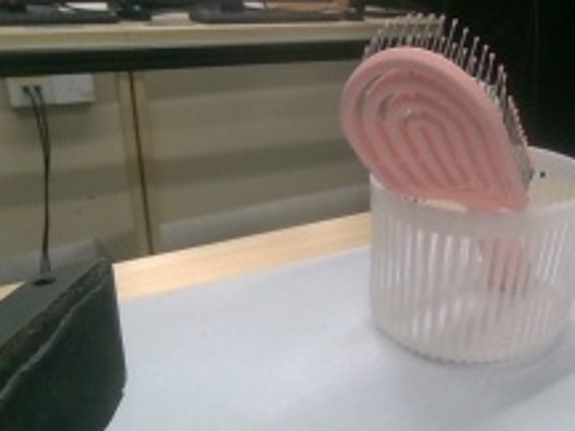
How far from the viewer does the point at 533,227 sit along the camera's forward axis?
0.879ft

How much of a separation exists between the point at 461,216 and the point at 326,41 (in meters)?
1.01

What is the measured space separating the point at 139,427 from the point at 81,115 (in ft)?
3.98

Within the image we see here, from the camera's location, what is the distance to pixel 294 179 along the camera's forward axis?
170.8 cm

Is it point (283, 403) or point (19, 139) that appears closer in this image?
point (283, 403)

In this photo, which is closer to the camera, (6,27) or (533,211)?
(533,211)

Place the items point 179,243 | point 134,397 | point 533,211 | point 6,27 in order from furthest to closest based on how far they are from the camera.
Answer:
point 179,243, point 6,27, point 134,397, point 533,211

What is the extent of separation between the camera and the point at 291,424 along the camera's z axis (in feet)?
0.88

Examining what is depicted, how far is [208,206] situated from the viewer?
162.1 cm

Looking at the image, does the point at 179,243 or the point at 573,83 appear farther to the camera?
the point at 179,243

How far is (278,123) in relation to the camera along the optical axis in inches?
63.96

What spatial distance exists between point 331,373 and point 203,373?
67mm

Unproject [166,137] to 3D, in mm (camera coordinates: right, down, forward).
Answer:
(-302, -197, 1506)

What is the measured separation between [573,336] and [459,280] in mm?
108

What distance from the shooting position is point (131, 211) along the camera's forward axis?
4.958 feet

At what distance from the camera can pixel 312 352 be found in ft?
1.05

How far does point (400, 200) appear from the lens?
281mm

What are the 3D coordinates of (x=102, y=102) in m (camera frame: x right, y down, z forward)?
(-0.423, -0.260, 1.387)

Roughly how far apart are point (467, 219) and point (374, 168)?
0.05 meters

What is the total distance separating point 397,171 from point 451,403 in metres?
0.12

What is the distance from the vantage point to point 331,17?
1787 millimetres

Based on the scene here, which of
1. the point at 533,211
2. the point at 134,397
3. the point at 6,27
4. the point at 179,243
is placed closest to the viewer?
the point at 533,211

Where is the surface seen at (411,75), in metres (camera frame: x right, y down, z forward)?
(0.047, -0.052, 0.216)
